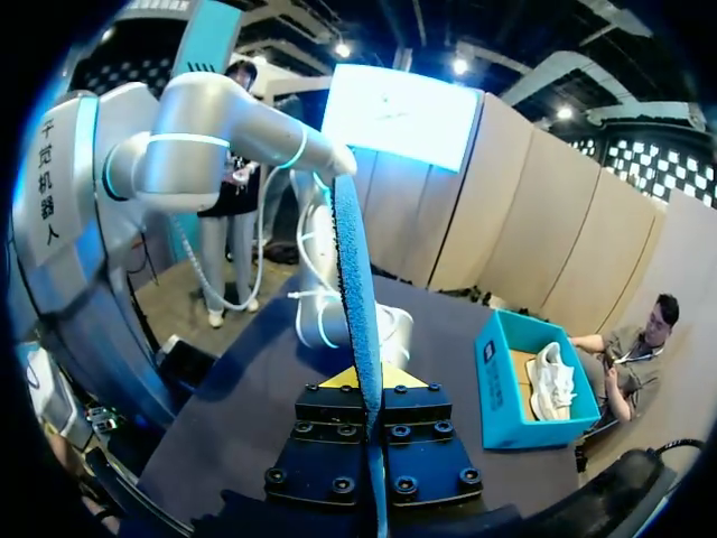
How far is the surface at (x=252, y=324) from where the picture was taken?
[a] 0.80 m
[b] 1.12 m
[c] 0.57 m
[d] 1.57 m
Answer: c
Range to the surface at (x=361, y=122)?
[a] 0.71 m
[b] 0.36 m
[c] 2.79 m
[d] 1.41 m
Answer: d
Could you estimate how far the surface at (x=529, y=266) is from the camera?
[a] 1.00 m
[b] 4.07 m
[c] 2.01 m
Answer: c
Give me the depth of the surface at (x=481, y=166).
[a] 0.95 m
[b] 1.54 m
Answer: b
